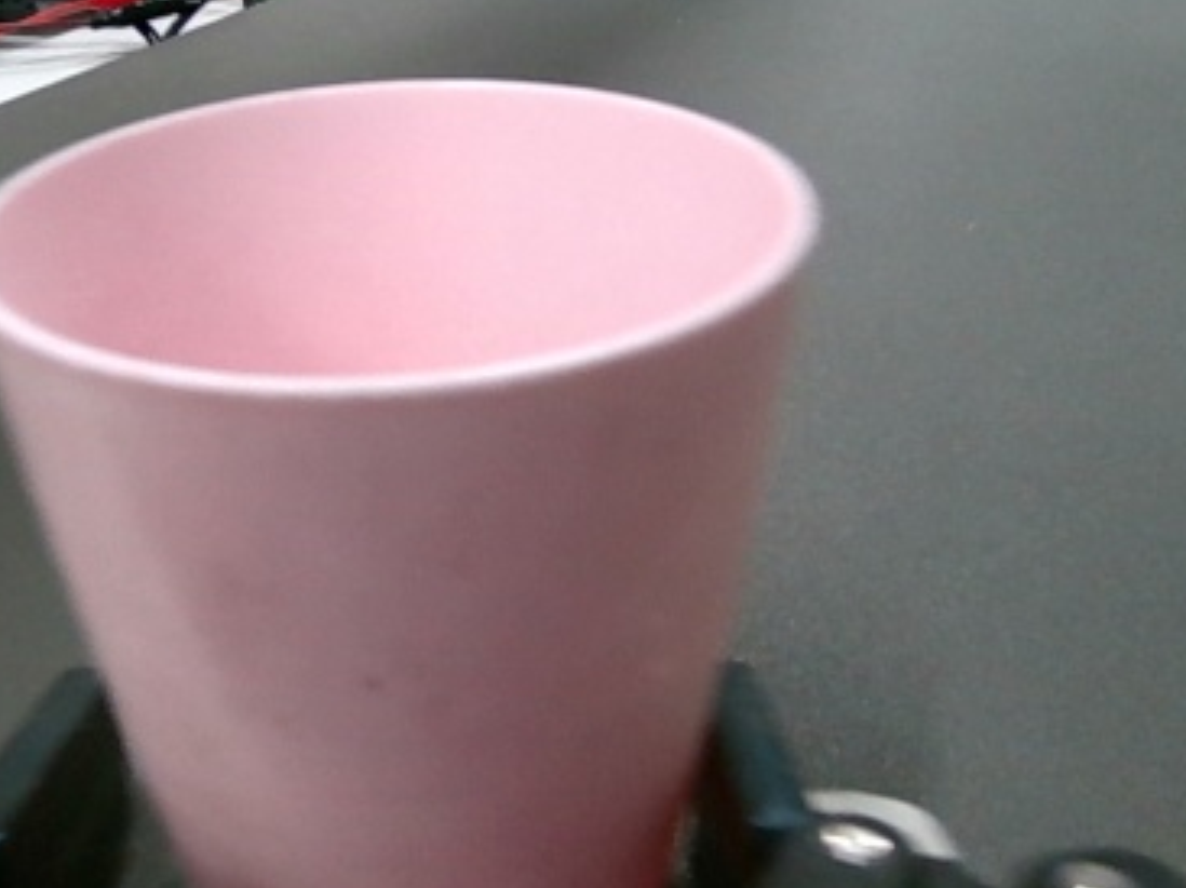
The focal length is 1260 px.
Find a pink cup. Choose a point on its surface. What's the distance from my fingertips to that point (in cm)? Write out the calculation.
Where the fingertips would meet: at (414, 771), depth ~ 16.4 cm
Pink cup: at (299, 572), depth ~ 9.1 cm
Ahead = object depth - fingertip depth = 9.1 - 16.4 = -7.3 cm
Right of the fingertips ~ -0.4 cm
Down from the fingertips ~ -4.2 cm
Straight-line distance = sqrt(ahead**2 + right**2 + down**2) = sqrt((-7.3)**2 + (-0.4)**2 + (-4.2)**2) = 8.4 cm
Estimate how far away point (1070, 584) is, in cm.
18.8
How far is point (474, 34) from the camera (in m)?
0.542
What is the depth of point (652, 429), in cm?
9.1
